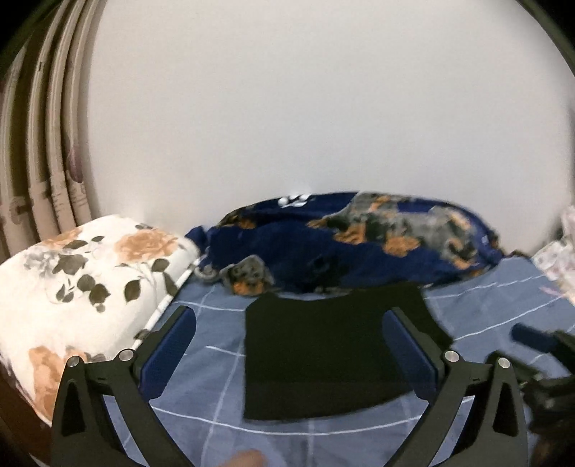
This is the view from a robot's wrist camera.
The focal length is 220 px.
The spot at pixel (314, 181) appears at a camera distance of 54.7 centimetres.
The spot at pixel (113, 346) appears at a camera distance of 26.1 centimetres.
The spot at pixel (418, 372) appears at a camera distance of 6.5 centimetres.
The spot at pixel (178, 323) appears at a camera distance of 9.2 centimetres.
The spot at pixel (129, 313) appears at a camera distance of 32.1 centimetres.
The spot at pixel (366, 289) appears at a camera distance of 41.9 centimetres.
